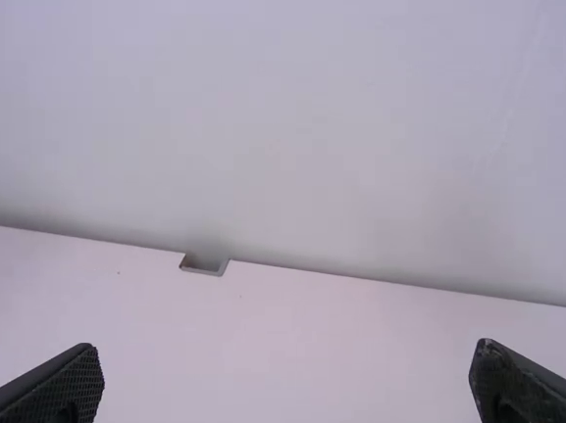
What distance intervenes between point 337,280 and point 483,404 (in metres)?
0.418

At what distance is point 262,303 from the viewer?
0.479m

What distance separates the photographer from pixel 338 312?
18.25 inches

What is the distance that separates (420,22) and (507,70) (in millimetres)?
86

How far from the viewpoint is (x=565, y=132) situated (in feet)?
1.140

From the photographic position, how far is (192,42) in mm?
378

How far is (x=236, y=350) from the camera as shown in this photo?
430 millimetres

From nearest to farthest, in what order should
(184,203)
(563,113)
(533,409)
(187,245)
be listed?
1. (533,409)
2. (563,113)
3. (184,203)
4. (187,245)

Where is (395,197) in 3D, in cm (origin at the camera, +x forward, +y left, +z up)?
(43.4, -12.7, 1.6)

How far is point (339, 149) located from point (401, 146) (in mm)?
63

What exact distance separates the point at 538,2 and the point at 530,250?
0.262 m

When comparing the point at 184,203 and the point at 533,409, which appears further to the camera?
the point at 184,203

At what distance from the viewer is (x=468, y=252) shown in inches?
18.02

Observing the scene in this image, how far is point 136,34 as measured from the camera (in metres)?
0.386

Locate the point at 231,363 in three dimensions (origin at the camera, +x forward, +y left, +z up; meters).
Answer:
(0.417, 0.057, -0.168)

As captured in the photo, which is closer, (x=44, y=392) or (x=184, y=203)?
(x=44, y=392)

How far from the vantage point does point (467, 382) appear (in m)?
0.393

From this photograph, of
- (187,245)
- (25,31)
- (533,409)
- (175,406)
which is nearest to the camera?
(533,409)

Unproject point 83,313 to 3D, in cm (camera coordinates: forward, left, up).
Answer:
(47.4, 24.9, -12.8)

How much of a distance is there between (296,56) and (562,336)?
42.3cm

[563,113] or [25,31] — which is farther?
[25,31]

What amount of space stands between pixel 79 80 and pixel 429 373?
502 millimetres

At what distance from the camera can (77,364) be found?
85 millimetres
